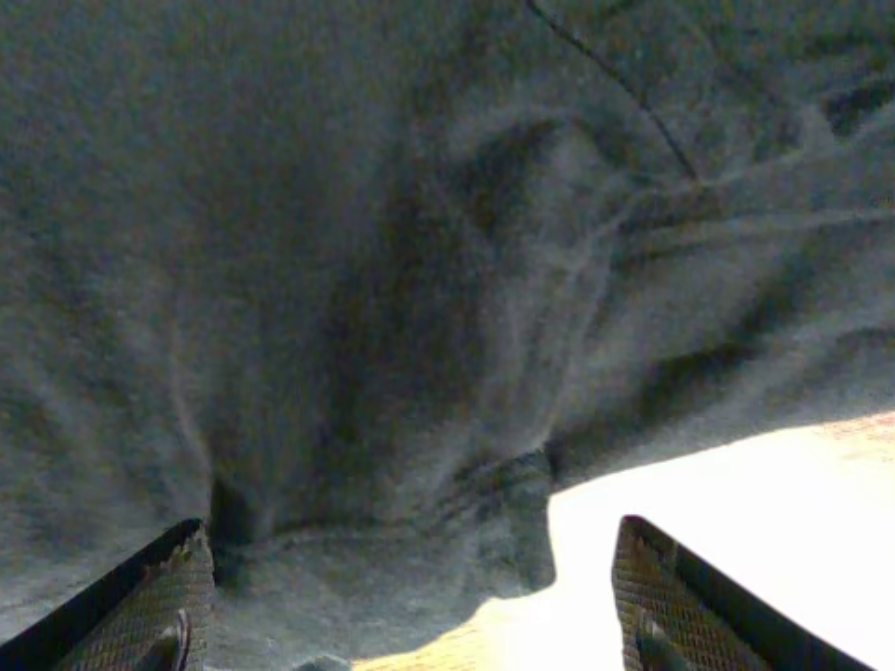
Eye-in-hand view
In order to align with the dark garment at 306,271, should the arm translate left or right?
left

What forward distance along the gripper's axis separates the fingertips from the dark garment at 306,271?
2.8 cm

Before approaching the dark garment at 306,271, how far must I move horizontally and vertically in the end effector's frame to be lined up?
left: 1.9 cm, then up: 3.6 cm

